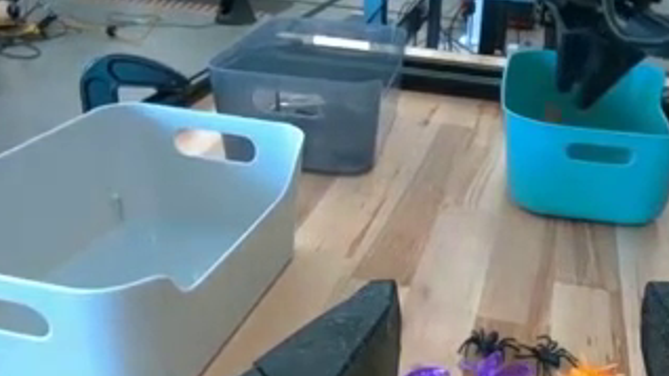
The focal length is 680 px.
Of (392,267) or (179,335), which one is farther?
(392,267)

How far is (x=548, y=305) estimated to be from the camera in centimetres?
39.8

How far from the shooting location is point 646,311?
9.4cm

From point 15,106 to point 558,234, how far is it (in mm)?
3165

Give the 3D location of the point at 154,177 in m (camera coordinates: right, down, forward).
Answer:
(-0.117, -0.007, 0.487)

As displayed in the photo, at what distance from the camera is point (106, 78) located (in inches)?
26.82

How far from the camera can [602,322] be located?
1.250ft

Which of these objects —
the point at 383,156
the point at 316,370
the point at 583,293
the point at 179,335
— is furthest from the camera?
the point at 383,156

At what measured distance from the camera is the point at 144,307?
0.972 feet

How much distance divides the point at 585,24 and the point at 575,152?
10.0 cm

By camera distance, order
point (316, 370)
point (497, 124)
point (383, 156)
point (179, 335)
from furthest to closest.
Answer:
point (497, 124) > point (383, 156) > point (179, 335) > point (316, 370)

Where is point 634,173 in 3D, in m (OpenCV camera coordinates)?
(0.210, -0.011, 0.451)

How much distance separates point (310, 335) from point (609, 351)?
0.322m

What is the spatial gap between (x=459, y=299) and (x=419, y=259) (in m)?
0.050

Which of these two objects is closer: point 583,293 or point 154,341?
point 154,341

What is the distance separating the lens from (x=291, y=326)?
0.390 metres

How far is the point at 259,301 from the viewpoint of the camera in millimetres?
410

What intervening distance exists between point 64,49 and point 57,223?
3899 millimetres

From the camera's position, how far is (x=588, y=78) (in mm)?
508

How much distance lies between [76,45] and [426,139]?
3.819 metres

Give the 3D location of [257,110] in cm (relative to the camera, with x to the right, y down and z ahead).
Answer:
(-5.6, -6.0, 54.7)

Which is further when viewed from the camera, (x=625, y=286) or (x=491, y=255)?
(x=491, y=255)

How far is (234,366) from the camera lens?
36.1cm
